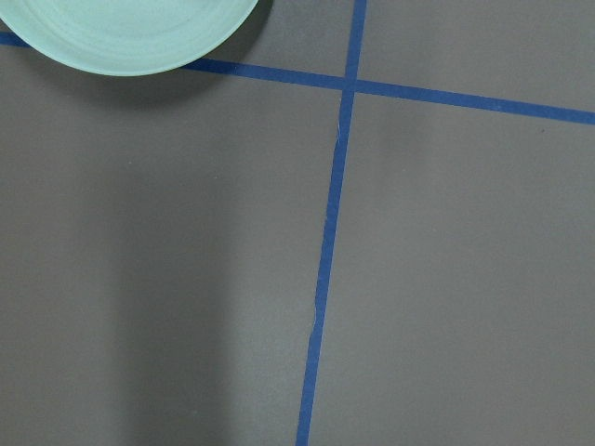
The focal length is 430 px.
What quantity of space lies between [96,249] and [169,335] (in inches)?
3.73

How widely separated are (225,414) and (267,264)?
5.35 inches

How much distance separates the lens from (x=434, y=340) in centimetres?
37.5

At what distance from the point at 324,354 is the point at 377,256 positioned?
0.316ft

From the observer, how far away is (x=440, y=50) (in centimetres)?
36.0

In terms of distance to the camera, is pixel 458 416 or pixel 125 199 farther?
pixel 458 416

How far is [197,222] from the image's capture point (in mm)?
359

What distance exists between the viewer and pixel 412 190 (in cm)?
36.6

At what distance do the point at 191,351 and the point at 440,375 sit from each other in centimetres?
21.7

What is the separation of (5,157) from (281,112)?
22.8cm

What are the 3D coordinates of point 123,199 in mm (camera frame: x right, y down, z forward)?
(-144, -18, 355)

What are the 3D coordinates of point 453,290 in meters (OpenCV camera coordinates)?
(0.135, 0.060, 0.373)

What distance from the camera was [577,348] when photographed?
1.252ft

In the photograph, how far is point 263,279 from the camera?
1.197ft

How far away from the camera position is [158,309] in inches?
14.25

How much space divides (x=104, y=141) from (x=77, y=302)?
0.14 meters

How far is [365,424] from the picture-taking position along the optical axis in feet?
1.24

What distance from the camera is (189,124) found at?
0.35 meters

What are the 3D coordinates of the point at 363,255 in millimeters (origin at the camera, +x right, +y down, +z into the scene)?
(57, 29, 368)
